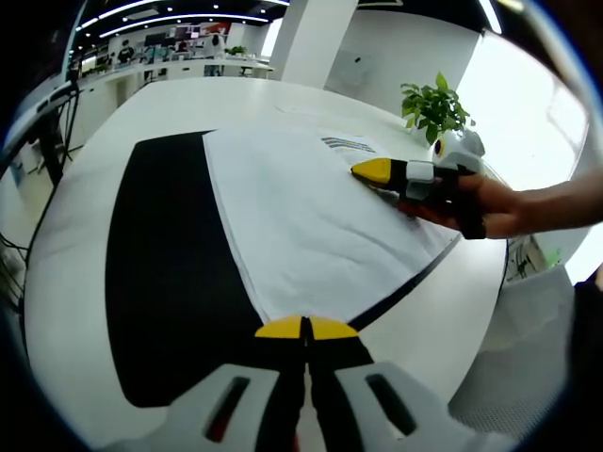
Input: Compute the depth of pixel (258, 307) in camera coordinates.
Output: The range from the camera to pixel (258, 307) is 11.9 cm.
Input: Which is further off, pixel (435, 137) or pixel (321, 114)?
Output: In terms of distance to the camera, between pixel (435, 137) and pixel (321, 114) the larger belongs to pixel (435, 137).
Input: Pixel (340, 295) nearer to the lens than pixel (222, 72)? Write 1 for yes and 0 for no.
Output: 1
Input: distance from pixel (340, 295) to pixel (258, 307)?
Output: The real-world distance between pixel (340, 295) and pixel (258, 307) is approximately 6.0 cm.
